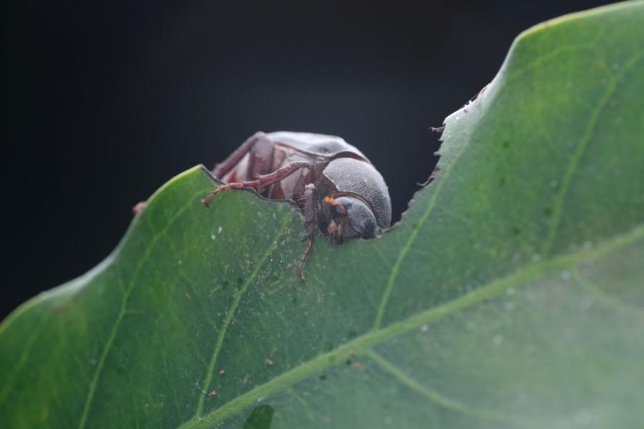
gripper aperture needed for the beetle seen at column 312, row 183 (centimeters)? 1.1 centimetres
I'd like the distance from the camera to the beetle seen at column 312, row 183. I need it in centimeters. 7.0 centimetres
